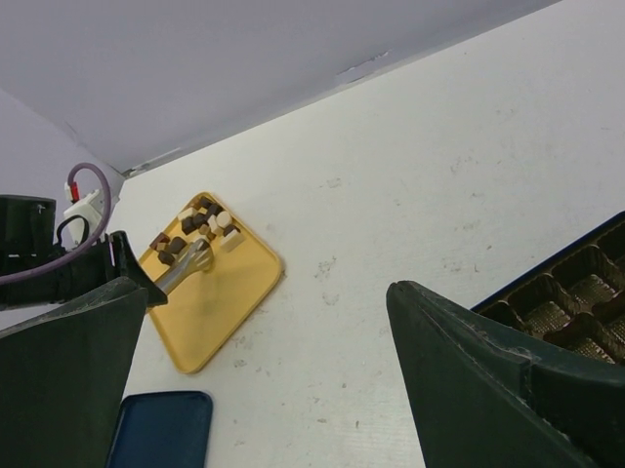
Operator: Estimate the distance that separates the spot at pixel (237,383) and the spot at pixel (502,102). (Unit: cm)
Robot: 50.4 centimeters.
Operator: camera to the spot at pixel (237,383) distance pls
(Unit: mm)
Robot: 551 millimeters.
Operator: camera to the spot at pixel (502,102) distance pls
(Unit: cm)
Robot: 57.1 centimeters.
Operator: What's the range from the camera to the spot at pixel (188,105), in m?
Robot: 0.871 meters.
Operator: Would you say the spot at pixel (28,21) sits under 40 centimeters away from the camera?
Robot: No.
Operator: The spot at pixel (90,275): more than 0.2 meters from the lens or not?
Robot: Yes.
